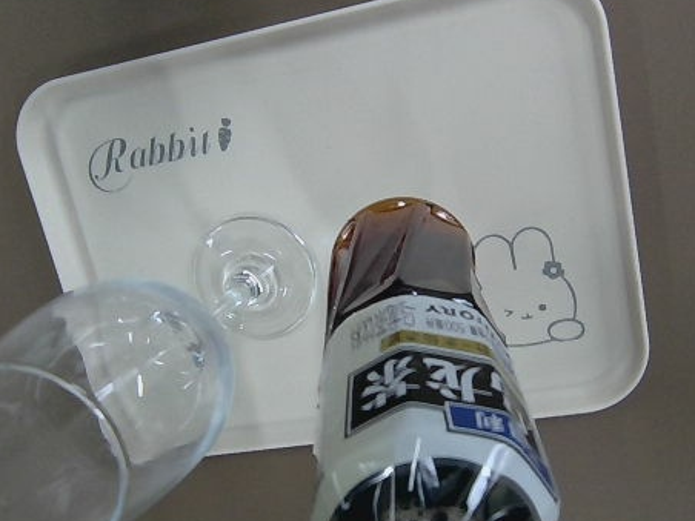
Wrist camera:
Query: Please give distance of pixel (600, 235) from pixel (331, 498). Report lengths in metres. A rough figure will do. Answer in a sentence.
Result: I get 0.24 metres.
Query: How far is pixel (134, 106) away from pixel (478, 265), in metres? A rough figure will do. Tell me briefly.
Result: Roughly 0.20 metres in a straight line.
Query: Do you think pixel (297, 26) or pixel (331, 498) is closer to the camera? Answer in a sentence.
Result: It looks like pixel (331, 498) is nearer.
